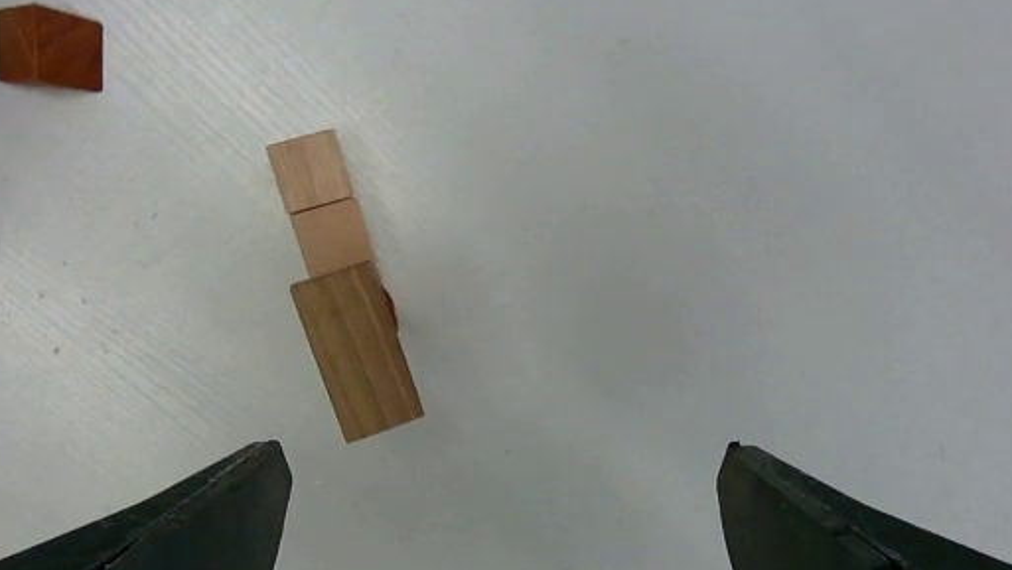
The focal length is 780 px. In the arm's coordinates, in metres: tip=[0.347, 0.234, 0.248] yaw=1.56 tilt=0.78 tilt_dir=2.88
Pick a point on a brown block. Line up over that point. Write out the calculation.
Brown block: pixel (46, 48)
Spot straight below the gripper: (415, 371)
Gap right in the picture ≈ -0.137 m
Gap up in the picture ≈ 0.128 m
Picture right, in the arm's axes = (cos(yaw), sin(yaw)) = (cos(1.56), sin(1.56)) = (0.011, 1.000)
Picture up, in the arm's axes = (-sin(yaw), cos(yaw)) = (-1.000, 0.011)
Move = gap right × picture right + gap up × picture up = -0.137 × (0.011, 1.000) + 0.128 × (-1.000, 0.011) = (-0.130, -0.136) m
New position = tip + move = (0.347, 0.234) + (-0.130, -0.136) = (0.217, 0.098) m
Length of the move = √((-0.130)² + (-0.136)²) = 0.188 m
Already lined up (within 0.02 m)? 0.188 ≥ 0.02, so no
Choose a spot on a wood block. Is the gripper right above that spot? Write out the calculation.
Wood block: pixel (344, 314)
Spot straight below the gripper: (415, 371)
Gap right in the picture ≈ -0.024 m
Gap up in the picture ≈ 0.021 m
Picture right, in the arm's axes = (cos(yaw), sin(yaw)) = (cos(1.56), sin(1.56)) = (0.011, 1.000)
Picture up, in the arm's axes = (-sin(yaw), cos(yaw)) = (-1.000, 0.011)
Move = gap right × picture right + gap up × picture up = -0.024 × (0.011, 1.000) + 0.021 × (-1.000, 0.011) = (-0.021, -0.024) m
New position = tip + move = (0.347, 0.234) + (-0.021, -0.024) = (0.326, 0.210) m
Length of the move = √((-0.021)² + (-0.024)²) = 0.032 m
Lined up (within 0.02 m)? 0.032 ≥ 0.02, so no
